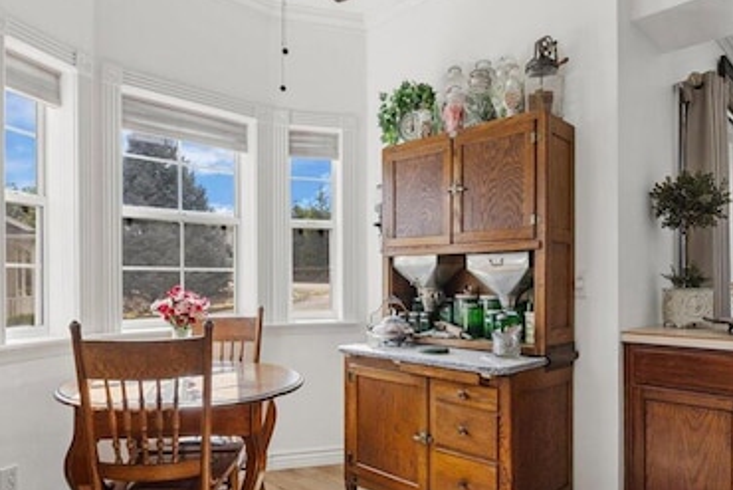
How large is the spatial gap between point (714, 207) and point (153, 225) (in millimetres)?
3024

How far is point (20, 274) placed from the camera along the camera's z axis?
2691 millimetres

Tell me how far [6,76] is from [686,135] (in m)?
3.49

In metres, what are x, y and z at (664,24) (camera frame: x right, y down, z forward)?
(1.46, -1.06, 2.66)

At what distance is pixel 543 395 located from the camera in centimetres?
235

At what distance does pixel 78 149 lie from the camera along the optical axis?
9.29 feet

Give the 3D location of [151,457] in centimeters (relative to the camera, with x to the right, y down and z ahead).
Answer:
(-78, 78, 197)

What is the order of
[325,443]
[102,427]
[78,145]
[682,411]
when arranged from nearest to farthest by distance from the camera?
[102,427] → [682,411] → [78,145] → [325,443]

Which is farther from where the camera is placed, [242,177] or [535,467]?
[242,177]

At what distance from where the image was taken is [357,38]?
3.88 metres

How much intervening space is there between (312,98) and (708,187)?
2433 millimetres

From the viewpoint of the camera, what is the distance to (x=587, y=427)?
98.2 inches

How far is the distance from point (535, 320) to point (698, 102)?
1.81 meters

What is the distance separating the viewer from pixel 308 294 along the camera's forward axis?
373 centimetres

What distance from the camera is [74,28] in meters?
2.84

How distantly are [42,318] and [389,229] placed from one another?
1.83 m

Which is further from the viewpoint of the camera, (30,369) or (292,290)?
(292,290)

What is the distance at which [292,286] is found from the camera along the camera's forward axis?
3.66 m

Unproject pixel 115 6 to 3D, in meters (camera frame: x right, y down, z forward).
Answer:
(-1.33, -1.26, 3.08)

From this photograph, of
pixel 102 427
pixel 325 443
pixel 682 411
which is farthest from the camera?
pixel 325 443

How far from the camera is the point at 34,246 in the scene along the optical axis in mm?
2775

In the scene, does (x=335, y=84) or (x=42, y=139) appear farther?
(x=335, y=84)

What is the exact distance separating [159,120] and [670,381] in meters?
3.02
